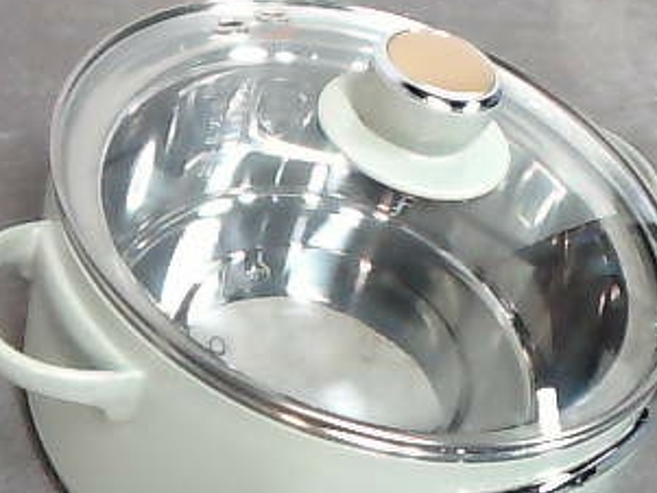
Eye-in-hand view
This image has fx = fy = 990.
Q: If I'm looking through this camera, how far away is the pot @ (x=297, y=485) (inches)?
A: 11.6 in
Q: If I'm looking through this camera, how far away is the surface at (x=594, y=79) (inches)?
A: 30.4 in
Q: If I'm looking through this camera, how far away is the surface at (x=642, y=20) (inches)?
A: 34.2 in
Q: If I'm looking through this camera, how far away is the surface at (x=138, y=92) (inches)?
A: 15.3 in
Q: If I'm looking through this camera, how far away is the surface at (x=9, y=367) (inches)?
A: 11.5 in
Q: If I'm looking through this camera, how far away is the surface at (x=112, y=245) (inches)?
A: 12.7 in
